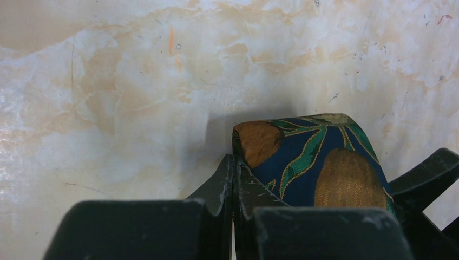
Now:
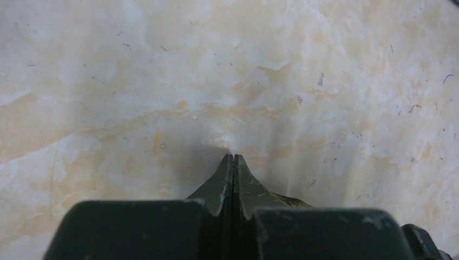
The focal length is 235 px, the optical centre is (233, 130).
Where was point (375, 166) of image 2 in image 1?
[401, 82]
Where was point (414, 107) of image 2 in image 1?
[444, 18]
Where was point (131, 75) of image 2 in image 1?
out of view
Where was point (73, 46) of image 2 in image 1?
out of view
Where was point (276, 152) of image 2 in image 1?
[295, 60]
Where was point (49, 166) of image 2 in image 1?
[68, 62]
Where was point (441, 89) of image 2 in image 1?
out of view
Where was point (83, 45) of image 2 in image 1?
out of view
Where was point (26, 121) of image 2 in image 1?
[38, 12]
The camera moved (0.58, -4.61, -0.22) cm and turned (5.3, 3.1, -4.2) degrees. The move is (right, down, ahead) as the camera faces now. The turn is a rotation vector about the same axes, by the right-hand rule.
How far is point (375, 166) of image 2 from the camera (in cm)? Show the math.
In image 1: (401, 82)
Lens distortion: small
With the camera's turn undone = (401, 82) rotated by (-5.3, -3.1, 4.2) degrees = (383, 117)
Shift in y = 117 - 166 = -49 px
Pixels from centre = 117 - 130 = -13 px
Depth = (focal length × move down - pixels from centre × move ahead) / shift = (235 × (-4.61) - (-13) × (-0.22)) / (-49) = (-1083.35 - 2.86) / (-49) = -1086.21 / (-49) = 22.2 cm
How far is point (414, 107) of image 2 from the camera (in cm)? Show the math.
In image 1: (444, 18)
Lens distortion: small
With the camera's turn undone = (444, 18) rotated by (-5.3, -3.1, 4.2) degrees = (422, 62)
Shift in y = 62 - 107 = -45 px
Pixels from centre = 62 - 130 = -68 px
Depth = (focal length × move down - pixels from centre × move ahead) / shift = (235 × (-4.61) - (-68) × (-0.22)) / (-45) = (-1083.35 - 14.96) / (-45) = -1098.31 / (-45) = 24.4 cm
